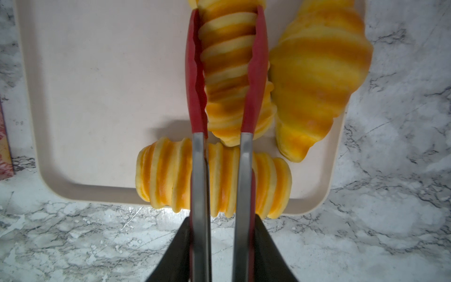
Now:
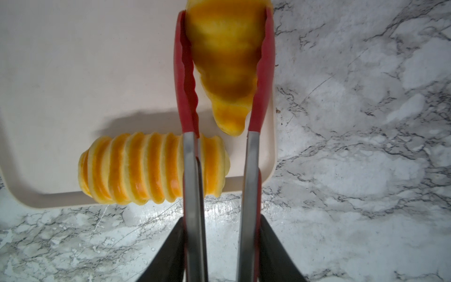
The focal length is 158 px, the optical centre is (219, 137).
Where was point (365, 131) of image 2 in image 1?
[405, 176]
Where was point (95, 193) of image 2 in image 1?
[155, 197]
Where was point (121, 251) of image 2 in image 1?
[145, 254]
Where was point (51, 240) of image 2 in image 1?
[70, 233]
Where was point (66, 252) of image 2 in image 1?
[84, 247]
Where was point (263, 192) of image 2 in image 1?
[303, 217]
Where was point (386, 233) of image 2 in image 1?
[402, 269]
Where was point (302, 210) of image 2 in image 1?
[334, 238]
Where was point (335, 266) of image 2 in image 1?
out of view
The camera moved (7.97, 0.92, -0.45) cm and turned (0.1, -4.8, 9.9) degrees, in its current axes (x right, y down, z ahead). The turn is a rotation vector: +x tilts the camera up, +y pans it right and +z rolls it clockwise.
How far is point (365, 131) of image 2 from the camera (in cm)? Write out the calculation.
In image 1: (405, 176)
Lens distortion: small
Corrected for the turn = (405, 176) rotated by (-0.1, 4.8, -9.9) degrees = (445, 143)
Parallax in x = 445 − 365 = 80 px
Pixels from centre = 445 − 219 = 226 px
Depth = (focal length × move right − pixels from centre × move ahead) / parallax = (158 × 7.97 − 226 × (-0.45)) / 80 = (1259.26 − (-101.7)) / 80 = 1360.96 / 80 = 17.0 cm
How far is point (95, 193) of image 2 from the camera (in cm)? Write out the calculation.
In image 1: (155, 197)
Lens distortion: small
Corrected for the turn = (155, 197) rotated by (-0.1, 4.8, -9.9) degrees = (181, 204)
Parallax in x = 181 − 95 = 86 px
Pixels from centre = 181 − 219 = -38 px
Depth = (focal length × move right − pixels from centre × move ahead) / parallax = (158 × 7.97 − (-38) × (-0.45)) / 86 = (1259.26 − 17.1) / 86 = 1242.16 / 86 = 14.4 cm
